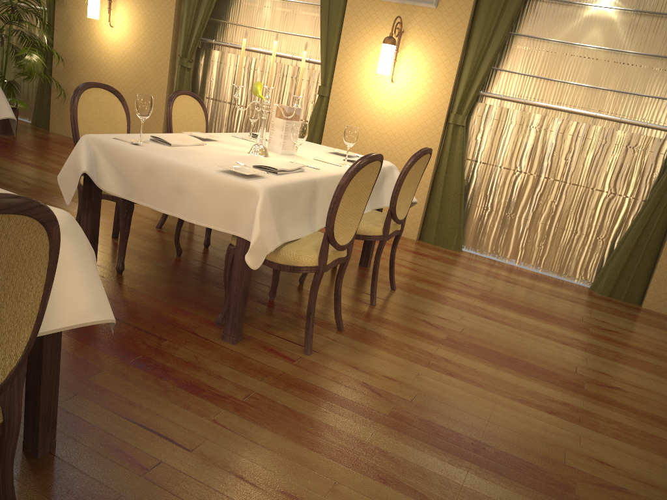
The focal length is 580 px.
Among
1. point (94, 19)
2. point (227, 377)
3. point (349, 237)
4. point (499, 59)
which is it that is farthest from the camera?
point (94, 19)

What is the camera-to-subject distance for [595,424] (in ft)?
8.41

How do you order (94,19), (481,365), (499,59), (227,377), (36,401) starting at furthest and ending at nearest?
1. (94,19)
2. (499,59)
3. (481,365)
4. (227,377)
5. (36,401)

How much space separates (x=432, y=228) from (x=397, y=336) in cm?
218

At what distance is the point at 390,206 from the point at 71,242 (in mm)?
2053

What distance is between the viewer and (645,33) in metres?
4.31

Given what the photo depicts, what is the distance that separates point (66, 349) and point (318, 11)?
410cm

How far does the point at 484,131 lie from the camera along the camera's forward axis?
4.89 m

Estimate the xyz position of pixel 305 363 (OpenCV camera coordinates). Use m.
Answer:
(-0.12, 0.51, 2.60)

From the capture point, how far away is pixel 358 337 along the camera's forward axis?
9.72 ft

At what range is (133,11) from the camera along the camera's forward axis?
594cm

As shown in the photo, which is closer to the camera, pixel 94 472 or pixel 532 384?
pixel 94 472

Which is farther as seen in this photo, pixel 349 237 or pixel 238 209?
pixel 349 237

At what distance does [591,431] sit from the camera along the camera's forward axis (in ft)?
8.21

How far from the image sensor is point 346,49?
5064 millimetres

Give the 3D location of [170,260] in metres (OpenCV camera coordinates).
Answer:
(-0.99, 0.06, 3.51)

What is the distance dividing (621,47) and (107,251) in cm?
397

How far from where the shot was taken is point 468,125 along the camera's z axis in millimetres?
4921

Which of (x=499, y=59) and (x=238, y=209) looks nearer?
(x=238, y=209)

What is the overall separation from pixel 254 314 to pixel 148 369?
0.78 meters

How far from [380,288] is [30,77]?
4731 mm

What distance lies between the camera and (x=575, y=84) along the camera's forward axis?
4517mm

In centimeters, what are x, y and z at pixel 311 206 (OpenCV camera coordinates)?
(-11, -21, 285)
